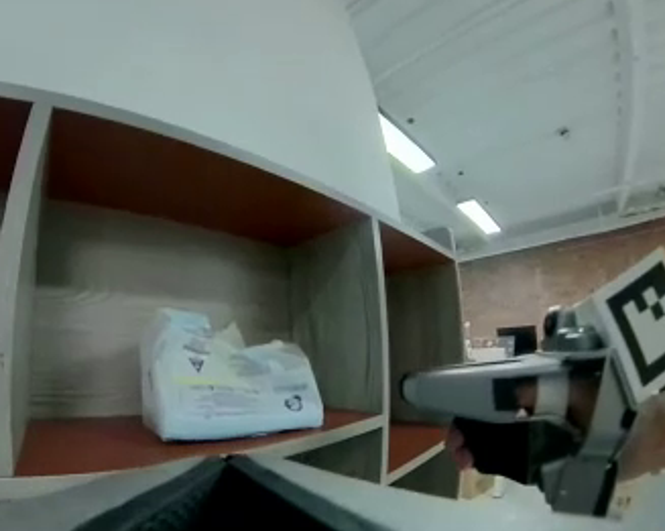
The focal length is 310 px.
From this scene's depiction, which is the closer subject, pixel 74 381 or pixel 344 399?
pixel 74 381

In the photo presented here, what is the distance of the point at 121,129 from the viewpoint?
0.512 ft

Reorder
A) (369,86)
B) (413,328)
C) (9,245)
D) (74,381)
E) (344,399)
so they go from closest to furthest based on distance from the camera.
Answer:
1. (9,245)
2. (74,381)
3. (344,399)
4. (413,328)
5. (369,86)

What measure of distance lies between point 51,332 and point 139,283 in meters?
0.094

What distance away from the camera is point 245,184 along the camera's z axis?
0.249 meters

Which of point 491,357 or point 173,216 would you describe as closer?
point 173,216

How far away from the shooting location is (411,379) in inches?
8.16

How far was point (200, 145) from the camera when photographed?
0.631 ft

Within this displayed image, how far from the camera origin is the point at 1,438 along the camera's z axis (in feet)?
0.220

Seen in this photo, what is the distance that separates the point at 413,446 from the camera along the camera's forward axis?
37.1cm

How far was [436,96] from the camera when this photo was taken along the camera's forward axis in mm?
2344

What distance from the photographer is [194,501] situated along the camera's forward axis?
0.069 meters

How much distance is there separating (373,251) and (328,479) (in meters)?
0.263

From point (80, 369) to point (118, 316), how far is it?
6.0cm

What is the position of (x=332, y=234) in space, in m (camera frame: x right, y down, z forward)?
(0.000, -0.036, 0.372)

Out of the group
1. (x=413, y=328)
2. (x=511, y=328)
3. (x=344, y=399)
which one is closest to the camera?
(x=344, y=399)

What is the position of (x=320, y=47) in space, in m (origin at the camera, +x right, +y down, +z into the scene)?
(0.000, -0.508, 0.674)

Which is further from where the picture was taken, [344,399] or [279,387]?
[344,399]

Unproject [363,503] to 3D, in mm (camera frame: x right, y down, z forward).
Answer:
(12, 63, 71)

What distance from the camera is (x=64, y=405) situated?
6.67 inches

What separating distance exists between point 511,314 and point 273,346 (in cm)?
550.4

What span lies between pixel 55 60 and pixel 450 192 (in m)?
4.081

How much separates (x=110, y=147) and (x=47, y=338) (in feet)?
0.544
